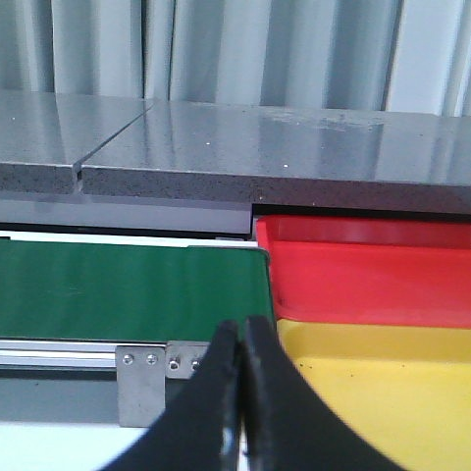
how far left or right do the fingers have to go to be in line with the yellow tray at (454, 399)
A) left 16 cm
B) right 16 cm
B
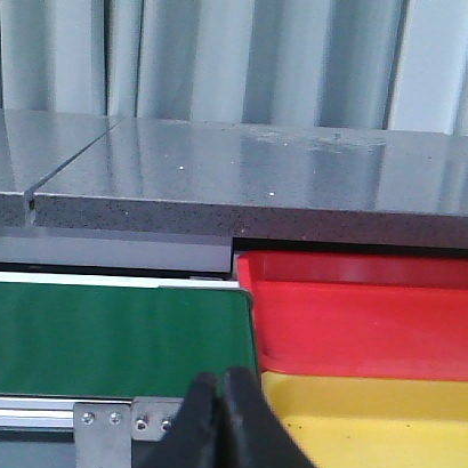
how far left or right do the fingers have to go to be in line with the yellow tray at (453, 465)
A) right 15 cm
B) left 15 cm
A
